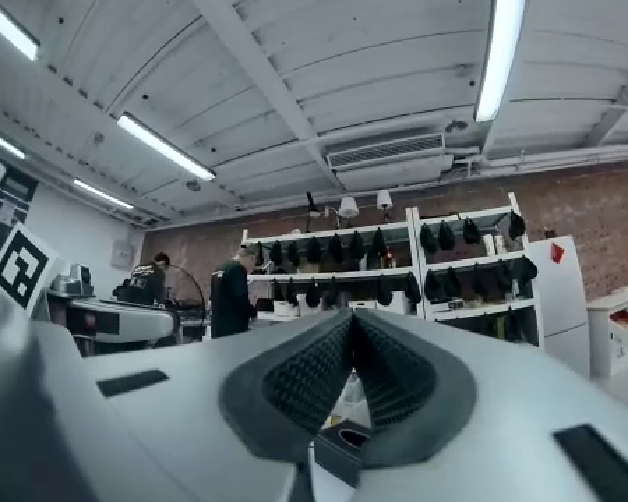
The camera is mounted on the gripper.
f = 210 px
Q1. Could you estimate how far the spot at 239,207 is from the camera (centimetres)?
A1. 399.6 cm

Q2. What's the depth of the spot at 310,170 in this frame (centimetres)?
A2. 298.9 cm

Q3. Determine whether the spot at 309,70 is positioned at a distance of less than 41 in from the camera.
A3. nope

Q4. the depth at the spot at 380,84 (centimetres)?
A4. 144.9 cm

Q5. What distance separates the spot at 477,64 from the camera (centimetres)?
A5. 99.2 cm

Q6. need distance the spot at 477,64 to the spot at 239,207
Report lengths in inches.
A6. 164.3 in

